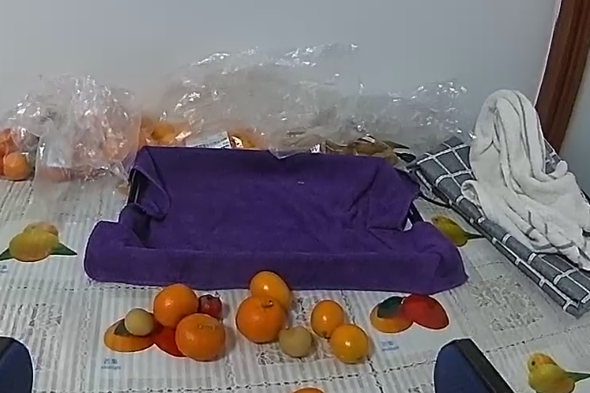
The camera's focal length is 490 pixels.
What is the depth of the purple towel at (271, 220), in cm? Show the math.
Real size ≈ 34.3 cm
Opposite edges: (117, 217), (432, 225)
Size in the image = √((432 − 117)² + (225 − 217)²) = 315 px
Depth = focal length × real size / size in the image = 490 × 34.3 / 315 = 53.4 cm
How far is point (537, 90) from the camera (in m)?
0.773
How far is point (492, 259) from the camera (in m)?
0.528
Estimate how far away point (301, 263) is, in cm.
45.7
